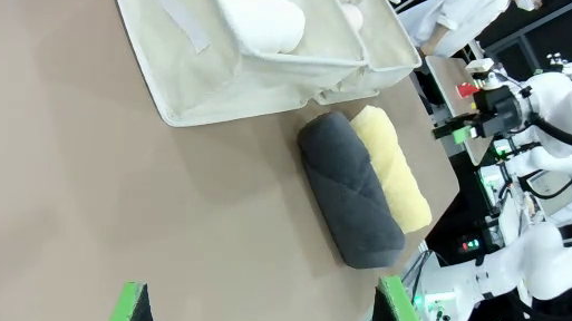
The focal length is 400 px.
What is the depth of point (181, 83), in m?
0.411
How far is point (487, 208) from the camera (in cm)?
182.9
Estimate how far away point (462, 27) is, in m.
1.860
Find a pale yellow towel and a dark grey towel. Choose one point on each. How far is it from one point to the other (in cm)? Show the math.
Pale yellow towel: at (375, 129), depth: about 64.1 cm
Dark grey towel: at (370, 241), depth: about 50.2 cm
Offset across the image: about 16.7 cm
Depth offset = 64.1 - 50.2 = 13.9 cm
Total distance = sqrt(offset across the image^2 + depth offset^2) = sqrt(16.7^2 + 13.9^2) = 21.7 cm
